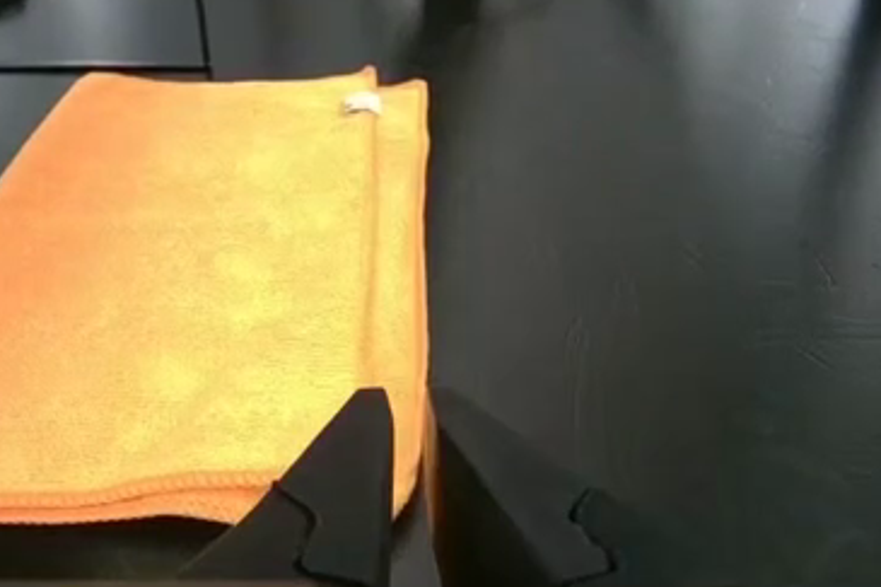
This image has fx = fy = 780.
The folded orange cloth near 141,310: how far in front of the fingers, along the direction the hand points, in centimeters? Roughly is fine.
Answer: 18 cm
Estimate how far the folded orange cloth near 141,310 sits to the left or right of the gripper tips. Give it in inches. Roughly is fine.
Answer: 3 in left
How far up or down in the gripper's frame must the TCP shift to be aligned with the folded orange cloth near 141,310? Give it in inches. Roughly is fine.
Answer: 2 in down
